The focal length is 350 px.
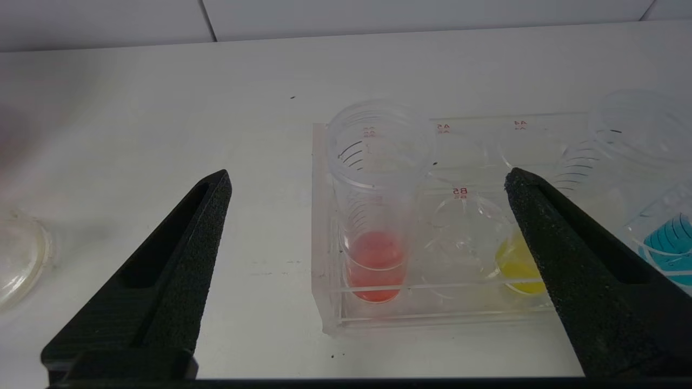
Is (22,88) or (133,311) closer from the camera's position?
(133,311)

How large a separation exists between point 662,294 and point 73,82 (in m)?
0.398

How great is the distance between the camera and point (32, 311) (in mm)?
201

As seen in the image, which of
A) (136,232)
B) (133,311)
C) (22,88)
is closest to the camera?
(133,311)

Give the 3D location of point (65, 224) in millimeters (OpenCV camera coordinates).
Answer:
(-184, 22, 230)

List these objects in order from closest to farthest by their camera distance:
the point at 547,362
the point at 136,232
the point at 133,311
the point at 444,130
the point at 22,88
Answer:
1. the point at 133,311
2. the point at 547,362
3. the point at 136,232
4. the point at 444,130
5. the point at 22,88

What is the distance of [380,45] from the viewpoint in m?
0.319

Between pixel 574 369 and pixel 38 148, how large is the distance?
1.264ft

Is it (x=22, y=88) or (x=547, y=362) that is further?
(x=22, y=88)

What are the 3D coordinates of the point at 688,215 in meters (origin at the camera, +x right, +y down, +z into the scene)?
(0.157, 0.011, 0.157)

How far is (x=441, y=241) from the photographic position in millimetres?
210

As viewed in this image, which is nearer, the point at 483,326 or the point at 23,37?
the point at 483,326

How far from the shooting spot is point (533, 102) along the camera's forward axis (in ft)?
0.914

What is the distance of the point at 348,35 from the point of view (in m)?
0.328

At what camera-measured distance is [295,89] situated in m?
0.292

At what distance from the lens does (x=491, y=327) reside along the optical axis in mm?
190

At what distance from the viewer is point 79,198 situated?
241mm

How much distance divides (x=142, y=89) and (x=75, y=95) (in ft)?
0.187

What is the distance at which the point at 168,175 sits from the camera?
0.818 ft

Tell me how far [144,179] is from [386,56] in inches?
8.77

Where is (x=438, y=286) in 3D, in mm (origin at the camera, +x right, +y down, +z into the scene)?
(55, 54, 199)

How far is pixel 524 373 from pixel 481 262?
2.32 inches

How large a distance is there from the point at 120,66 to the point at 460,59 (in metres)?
0.306
